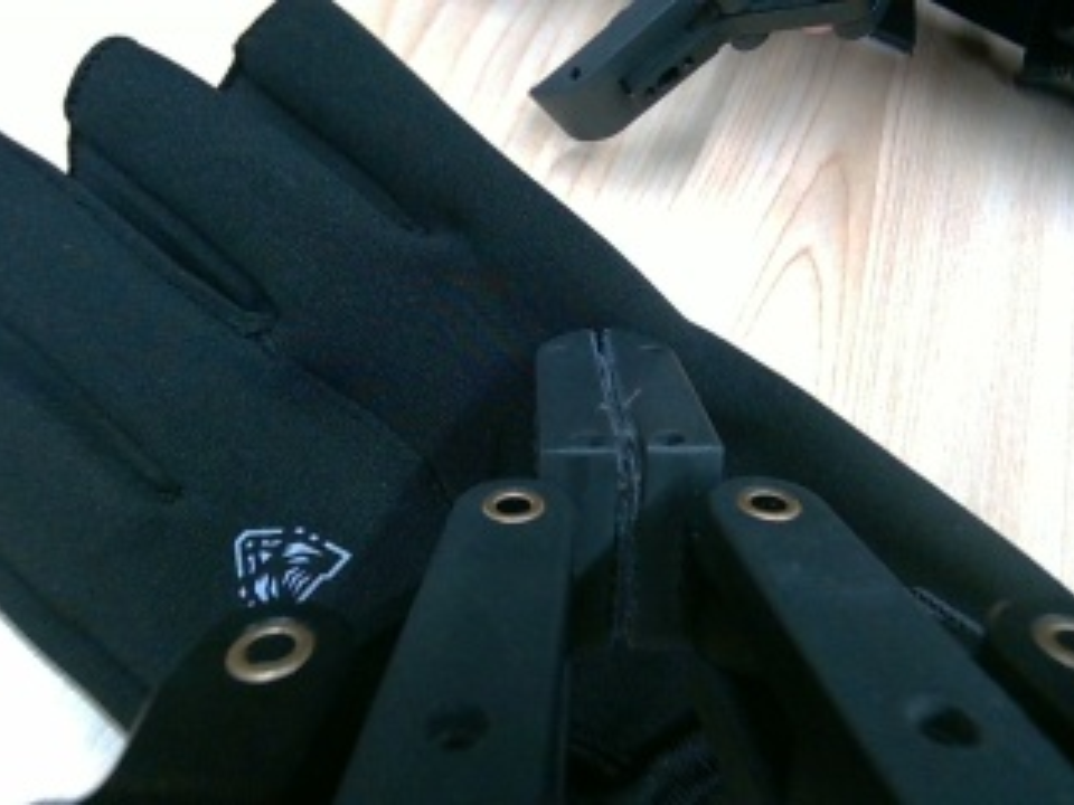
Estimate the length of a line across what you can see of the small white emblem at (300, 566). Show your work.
Physical size ≈ 1.7 cm
Opposite edges: (236, 566), (347, 566)
Size in pixels = 347 - 236 = 111 px
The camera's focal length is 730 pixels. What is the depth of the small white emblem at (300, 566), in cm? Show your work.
Distance = focal length * physical size / size in pixels = 730 * 1.7 / 111 = 11.2 cm
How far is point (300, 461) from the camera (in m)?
0.13
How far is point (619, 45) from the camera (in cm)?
15.8
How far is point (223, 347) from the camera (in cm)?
14.0
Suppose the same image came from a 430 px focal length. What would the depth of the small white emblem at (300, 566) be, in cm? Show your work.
Distance = focal length * physical size / size in pixels = 430 * 1.7 / 111 = 6.6 cm
